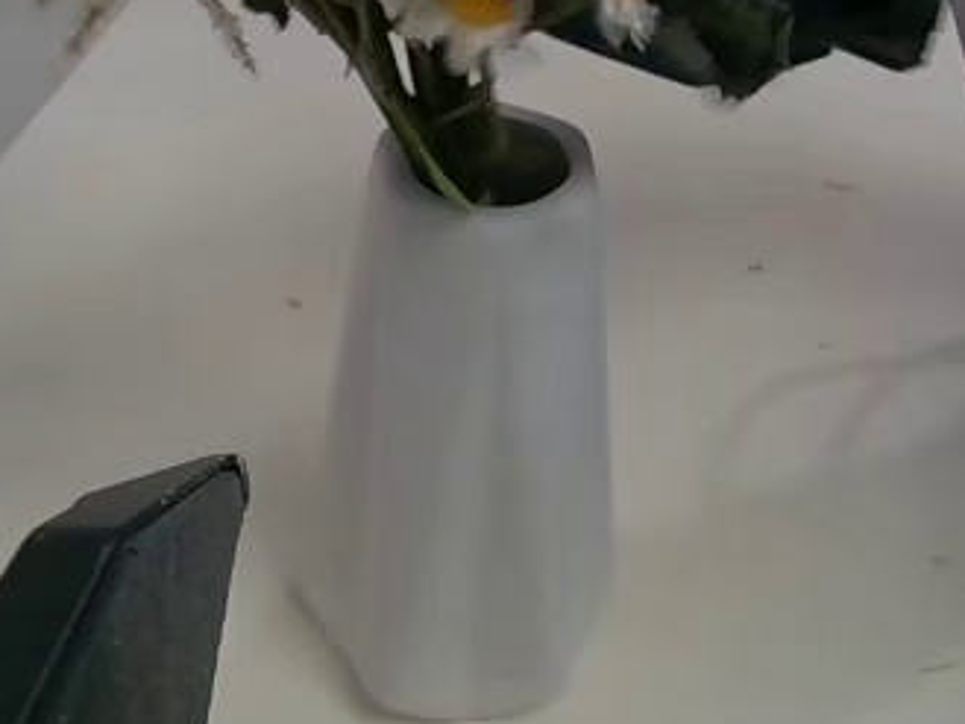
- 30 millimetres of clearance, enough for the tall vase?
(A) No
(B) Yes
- (A)
